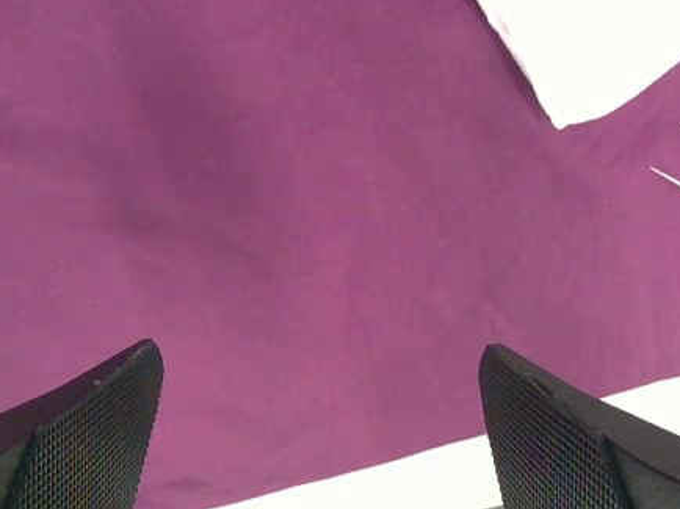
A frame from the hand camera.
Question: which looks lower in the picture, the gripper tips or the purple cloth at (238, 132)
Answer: The gripper tips.

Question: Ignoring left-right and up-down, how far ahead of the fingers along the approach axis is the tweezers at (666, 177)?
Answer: 9.4 cm.

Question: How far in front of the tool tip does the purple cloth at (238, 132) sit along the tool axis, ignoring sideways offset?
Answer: 9.2 cm.

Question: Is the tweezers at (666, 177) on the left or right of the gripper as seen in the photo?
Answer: Right.

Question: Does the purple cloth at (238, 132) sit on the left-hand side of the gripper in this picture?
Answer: Yes.

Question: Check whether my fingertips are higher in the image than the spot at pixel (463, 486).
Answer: Yes.

